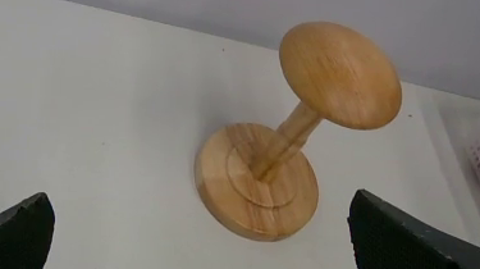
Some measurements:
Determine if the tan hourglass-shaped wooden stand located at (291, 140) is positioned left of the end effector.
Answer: No.
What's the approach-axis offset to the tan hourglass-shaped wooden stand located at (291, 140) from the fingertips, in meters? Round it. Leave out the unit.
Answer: 0.25
